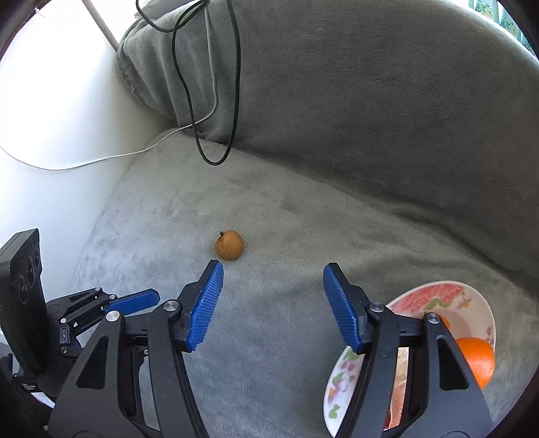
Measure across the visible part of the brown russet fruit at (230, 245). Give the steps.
Physical size ~ 2.7 cm
Endpoints: (217, 238), (242, 252)
Apparent size = sqrt((242 - 217)**2 + (252 - 238)**2) = 29 px
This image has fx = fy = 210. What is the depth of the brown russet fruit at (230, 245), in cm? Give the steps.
Distance from the camera = focal length * physical size / apparent size = 210 * 2.7 / 29 = 19.6 cm
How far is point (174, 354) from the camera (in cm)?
4.9
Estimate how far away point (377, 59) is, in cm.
8.6
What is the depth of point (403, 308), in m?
0.13
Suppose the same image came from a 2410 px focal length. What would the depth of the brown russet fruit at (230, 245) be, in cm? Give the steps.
Distance from the camera = focal length * physical size / apparent size = 2410 * 2.7 / 29 = 224.4 cm
